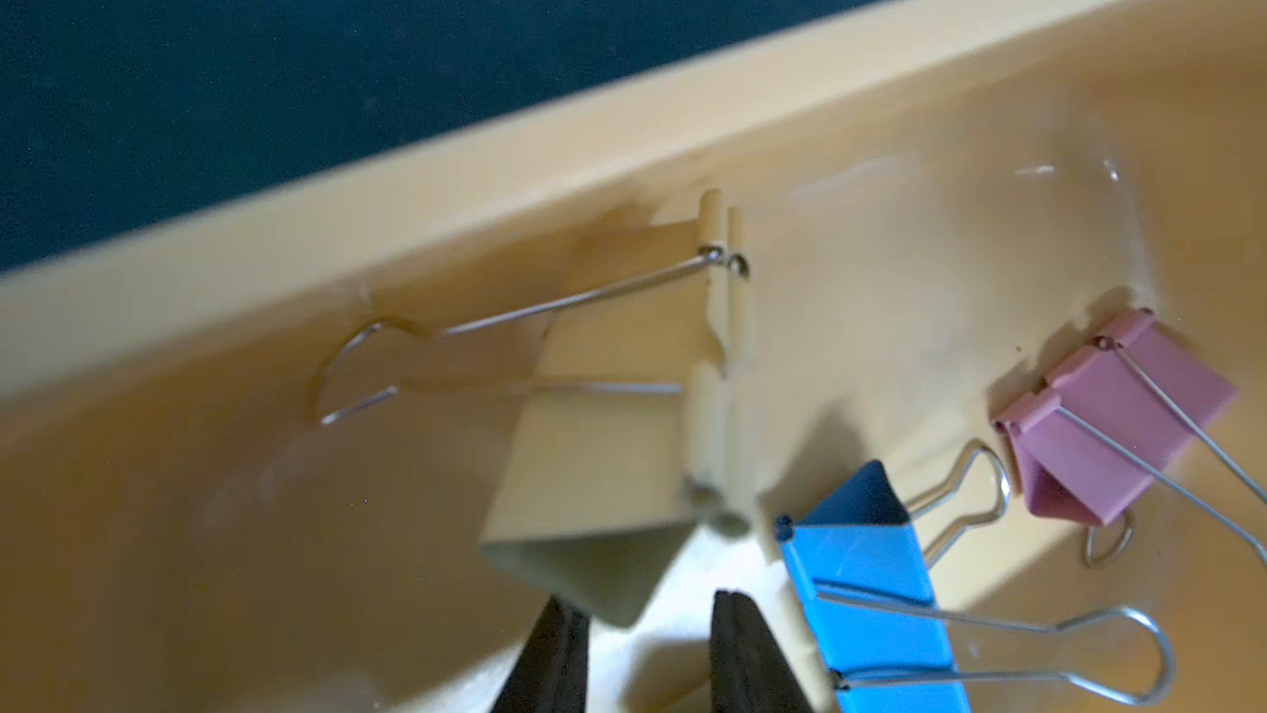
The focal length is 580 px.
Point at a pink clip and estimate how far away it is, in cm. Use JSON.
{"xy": [1078, 481], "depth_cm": 13.1}
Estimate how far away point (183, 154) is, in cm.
8.4
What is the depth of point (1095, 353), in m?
0.138
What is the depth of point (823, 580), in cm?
11.6
